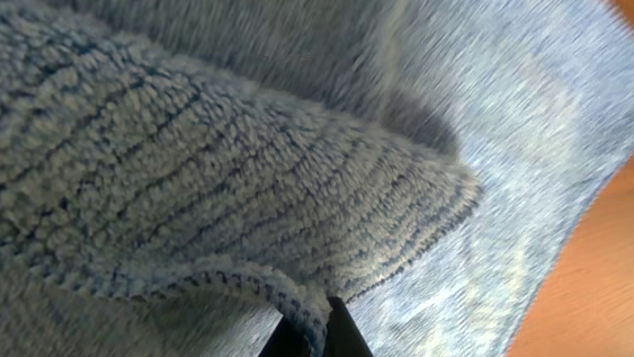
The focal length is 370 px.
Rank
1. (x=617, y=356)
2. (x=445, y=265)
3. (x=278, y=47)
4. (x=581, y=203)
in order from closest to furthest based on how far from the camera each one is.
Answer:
1. (x=278, y=47)
2. (x=445, y=265)
3. (x=581, y=203)
4. (x=617, y=356)

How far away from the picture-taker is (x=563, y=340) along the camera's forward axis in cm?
23.1

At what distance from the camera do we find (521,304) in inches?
6.99

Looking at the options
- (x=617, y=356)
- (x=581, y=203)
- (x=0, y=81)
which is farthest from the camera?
(x=617, y=356)

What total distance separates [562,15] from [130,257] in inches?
6.25

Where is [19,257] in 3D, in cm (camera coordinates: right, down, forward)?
(-5.8, 1.5, 7.0)

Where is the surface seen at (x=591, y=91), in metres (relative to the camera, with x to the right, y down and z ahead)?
(0.116, -0.037, 0.154)

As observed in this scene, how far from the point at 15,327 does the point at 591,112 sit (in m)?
0.209

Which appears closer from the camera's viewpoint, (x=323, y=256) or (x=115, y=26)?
(x=115, y=26)

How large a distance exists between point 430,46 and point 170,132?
0.077m

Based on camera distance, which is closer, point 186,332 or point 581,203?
point 186,332

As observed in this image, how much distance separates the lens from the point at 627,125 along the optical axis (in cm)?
17.5

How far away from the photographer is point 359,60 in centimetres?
9.8

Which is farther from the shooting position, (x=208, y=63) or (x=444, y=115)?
(x=444, y=115)

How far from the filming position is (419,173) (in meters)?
0.112

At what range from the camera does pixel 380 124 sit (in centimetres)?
10.8

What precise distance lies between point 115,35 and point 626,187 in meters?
0.255

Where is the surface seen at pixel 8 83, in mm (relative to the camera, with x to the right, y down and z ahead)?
(-53, -16, 62)

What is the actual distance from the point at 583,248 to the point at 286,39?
20.7cm

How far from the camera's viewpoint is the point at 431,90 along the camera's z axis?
0.372ft

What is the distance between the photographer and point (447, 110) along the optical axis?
0.390 feet

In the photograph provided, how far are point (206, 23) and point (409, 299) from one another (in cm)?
11.1

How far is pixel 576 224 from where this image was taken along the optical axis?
17.4cm
